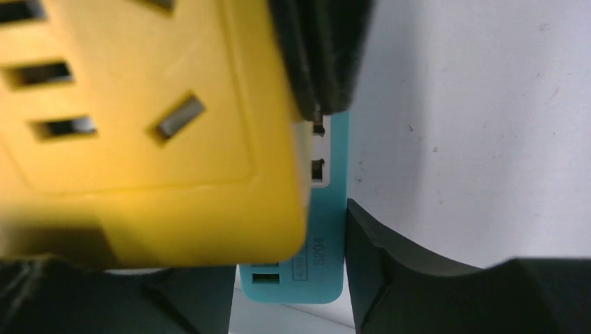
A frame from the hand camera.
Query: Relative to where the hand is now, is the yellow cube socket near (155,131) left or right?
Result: left
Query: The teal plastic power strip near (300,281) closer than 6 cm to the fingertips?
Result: yep
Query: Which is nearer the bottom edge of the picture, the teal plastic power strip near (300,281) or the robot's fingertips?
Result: the teal plastic power strip near (300,281)
